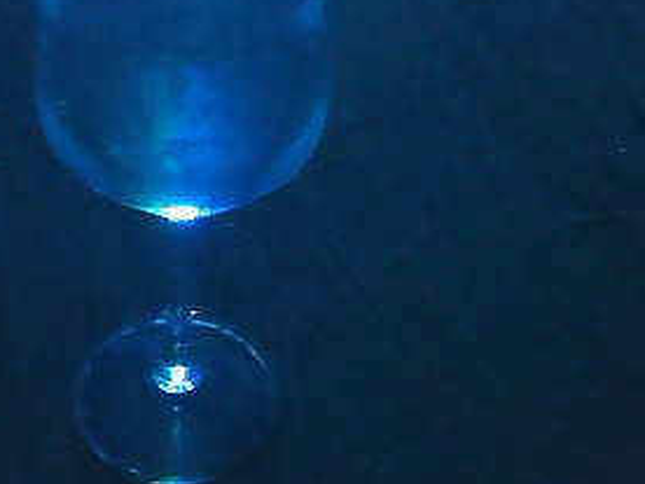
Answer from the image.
I'm wondering how far point (375, 417) is from point (538, 319). In centimeters, please. Tell me briefly.

~8.5 centimeters

How far does point (407, 3) lie from the point of view of this shot? In centimeters, please. Tell me briefly.

Estimated at 56.4 centimeters.

Which is farther out, point (538, 319) or point (372, 90)? Tell me briefly.

Point (372, 90), by depth.

